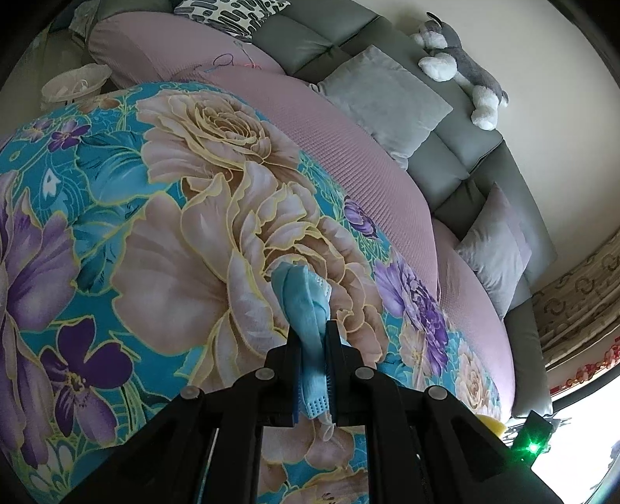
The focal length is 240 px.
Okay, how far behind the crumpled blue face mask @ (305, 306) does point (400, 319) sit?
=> 17.9 cm
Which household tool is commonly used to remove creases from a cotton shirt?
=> A clothes iron
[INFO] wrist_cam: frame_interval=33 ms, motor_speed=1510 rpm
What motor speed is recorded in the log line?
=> The recorded motor speed is 1510 rpm.
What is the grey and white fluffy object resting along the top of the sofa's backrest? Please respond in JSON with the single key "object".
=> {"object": "stuffed toy animal"}
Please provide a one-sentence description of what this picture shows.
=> A black gripper holds a light blue face mask above a surface covered in a turquoise floral fabric, with a sofa, cushions and a plush toy in the background.
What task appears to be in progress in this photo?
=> The gripper appears to be picking up or moving a face mask.
